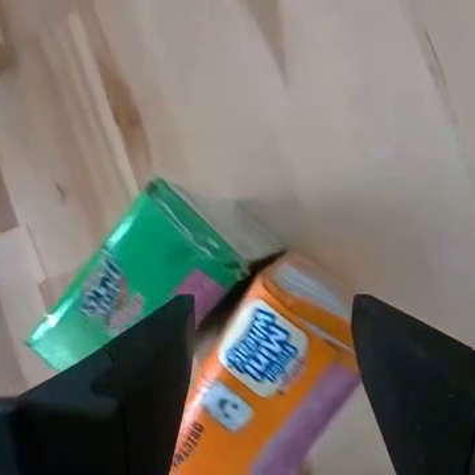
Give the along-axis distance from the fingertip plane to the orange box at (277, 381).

0.4 inches

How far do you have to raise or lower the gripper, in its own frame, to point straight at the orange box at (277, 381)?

1.1 inches down

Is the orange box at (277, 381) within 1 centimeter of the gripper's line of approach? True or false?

False

